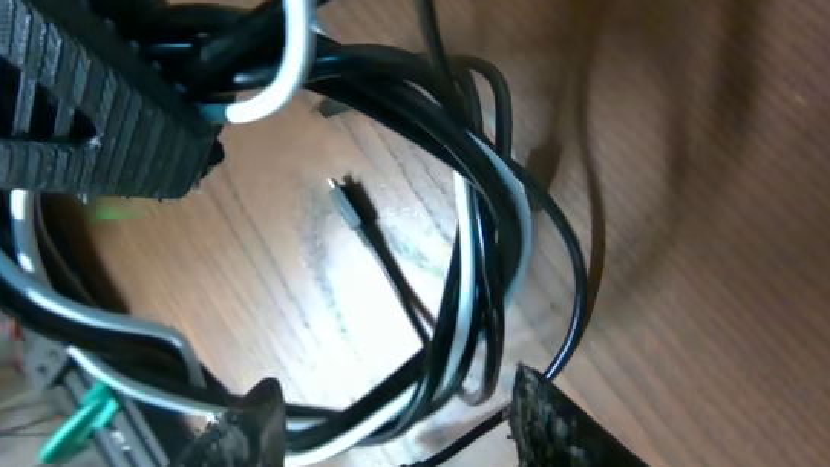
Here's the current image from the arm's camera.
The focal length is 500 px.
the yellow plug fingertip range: yellow plug not visible
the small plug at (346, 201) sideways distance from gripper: left 2.0 centimetres
